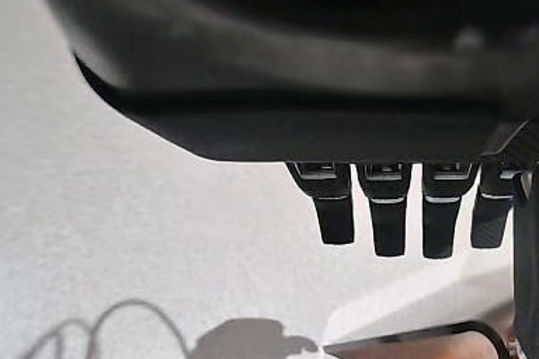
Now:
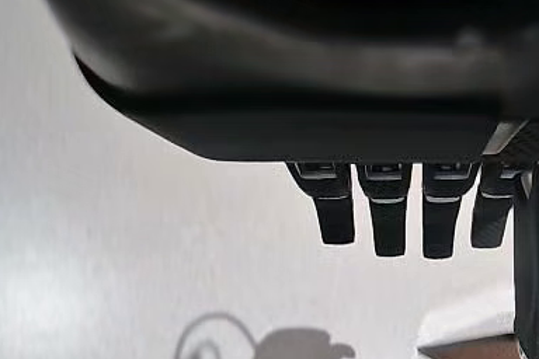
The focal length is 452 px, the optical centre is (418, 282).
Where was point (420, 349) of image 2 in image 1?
[326, 348]
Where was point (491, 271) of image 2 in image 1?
[399, 259]
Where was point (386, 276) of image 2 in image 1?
[284, 272]
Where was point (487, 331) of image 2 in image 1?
[398, 326]
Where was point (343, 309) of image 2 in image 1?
[235, 312]
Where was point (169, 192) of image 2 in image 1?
[7, 187]
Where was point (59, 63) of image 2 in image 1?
out of view
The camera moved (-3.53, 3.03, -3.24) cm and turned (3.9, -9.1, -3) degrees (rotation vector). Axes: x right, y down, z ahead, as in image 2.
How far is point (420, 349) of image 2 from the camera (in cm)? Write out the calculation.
Same point in image 1: (326, 348)
Lens distortion: small
Without the rotation = (326, 348) rotated by (-3.9, 9.1, 3) degrees = (394, 375)
Parallax in x = 394 − 420 = -26 px
Pixels from centre = 394 − 418 = -24 px
Depth = (focal length × move right − pixels from centre × move ahead) ÷ parallax = (452 × (-3.53) − (-24) × (-3.24)) ÷ (-26) = (-1595.56 − 77.76) ÷ (-26) = -1673.32 ÷ (-26) = 64.4 cm
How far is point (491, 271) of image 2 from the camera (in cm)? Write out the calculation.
Same point in image 1: (399, 259)
Lens distortion: small
Without the rotation = (399, 259) rotated by (-3.9, 9.1, 3) degrees = (471, 291)
Parallax in x = 471 − 491 = -20 px
Pixels from centre = 471 − 418 = 53 px
Depth = (focal length × move right − pixels from centre × move ahead) ÷ parallax = (452 × (-3.53) − 53 × (-3.24)) ÷ (-20) = (-1595.56 − (-171.72)) ÷ (-20) = -1423.84 ÷ (-20) = 71.2 cm
